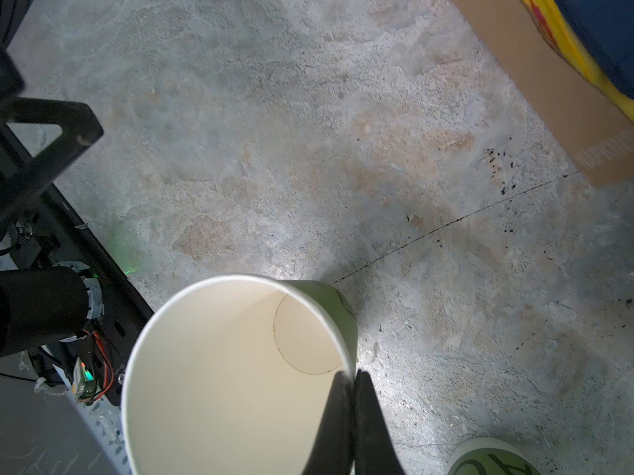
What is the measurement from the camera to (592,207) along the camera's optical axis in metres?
0.152

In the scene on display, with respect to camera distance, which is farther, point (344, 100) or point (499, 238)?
point (344, 100)

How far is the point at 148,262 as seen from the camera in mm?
275

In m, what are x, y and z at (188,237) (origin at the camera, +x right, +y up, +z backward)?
(-0.114, 0.000, -0.260)

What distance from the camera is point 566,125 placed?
0.143 metres

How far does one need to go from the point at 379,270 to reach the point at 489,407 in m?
0.116

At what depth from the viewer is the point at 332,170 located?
0.213 metres

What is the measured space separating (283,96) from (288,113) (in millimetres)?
14

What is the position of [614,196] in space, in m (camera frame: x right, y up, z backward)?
(0.191, 0.025, -0.148)

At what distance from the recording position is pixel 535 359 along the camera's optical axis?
0.537ft

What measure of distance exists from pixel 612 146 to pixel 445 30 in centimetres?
13.1

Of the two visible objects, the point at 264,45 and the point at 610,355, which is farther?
the point at 264,45

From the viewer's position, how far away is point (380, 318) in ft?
0.656

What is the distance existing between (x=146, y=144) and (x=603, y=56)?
34.7 cm

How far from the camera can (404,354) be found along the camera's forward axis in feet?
0.636

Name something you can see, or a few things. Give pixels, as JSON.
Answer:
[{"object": "lidless green cup", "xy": [224, 370]}]

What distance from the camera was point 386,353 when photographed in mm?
198

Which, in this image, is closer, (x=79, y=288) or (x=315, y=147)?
(x=315, y=147)
